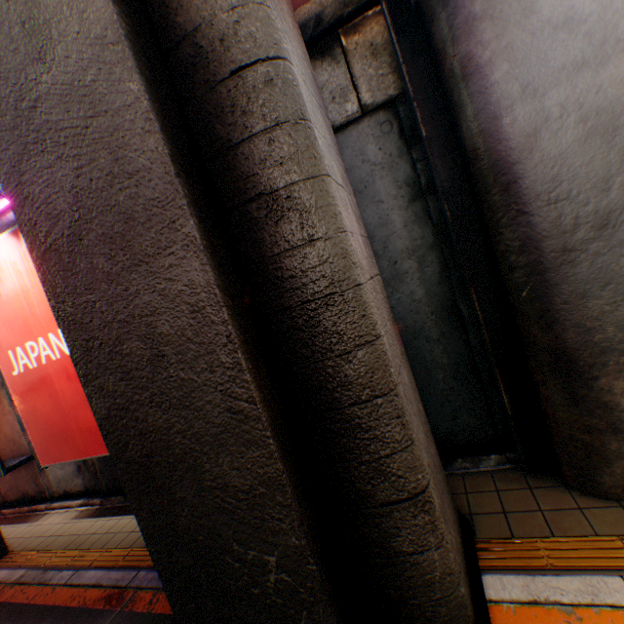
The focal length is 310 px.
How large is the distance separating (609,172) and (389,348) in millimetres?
2476

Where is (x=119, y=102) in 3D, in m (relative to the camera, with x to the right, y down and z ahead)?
(-1.20, -1.31, 1.95)

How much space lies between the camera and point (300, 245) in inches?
84.9

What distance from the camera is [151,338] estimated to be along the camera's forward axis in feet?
7.22

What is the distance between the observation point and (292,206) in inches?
84.0

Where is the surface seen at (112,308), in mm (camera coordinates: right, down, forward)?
(-1450, -25, 2270)

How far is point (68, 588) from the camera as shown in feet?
15.0

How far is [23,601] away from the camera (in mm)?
4648

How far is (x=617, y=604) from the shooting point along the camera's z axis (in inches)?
92.1

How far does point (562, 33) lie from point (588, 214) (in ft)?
5.04

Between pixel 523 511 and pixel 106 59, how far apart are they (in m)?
5.29

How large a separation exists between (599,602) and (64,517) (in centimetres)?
920

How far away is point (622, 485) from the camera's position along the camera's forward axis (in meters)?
3.07

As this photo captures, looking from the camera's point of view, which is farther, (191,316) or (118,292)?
(118,292)

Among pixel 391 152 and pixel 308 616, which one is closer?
pixel 308 616

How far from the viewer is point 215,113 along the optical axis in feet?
7.11

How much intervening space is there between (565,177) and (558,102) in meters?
0.64

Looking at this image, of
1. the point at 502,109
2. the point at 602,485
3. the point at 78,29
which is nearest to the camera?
the point at 78,29

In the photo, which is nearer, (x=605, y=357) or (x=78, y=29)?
(x=78, y=29)

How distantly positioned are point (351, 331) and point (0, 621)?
666 centimetres

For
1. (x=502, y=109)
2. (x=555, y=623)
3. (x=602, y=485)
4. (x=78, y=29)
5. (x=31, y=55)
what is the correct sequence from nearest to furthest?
(x=78, y=29) < (x=31, y=55) < (x=555, y=623) < (x=502, y=109) < (x=602, y=485)

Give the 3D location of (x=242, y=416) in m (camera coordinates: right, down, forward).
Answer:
(-0.46, 0.70, 2.07)

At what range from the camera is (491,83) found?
2854 mm
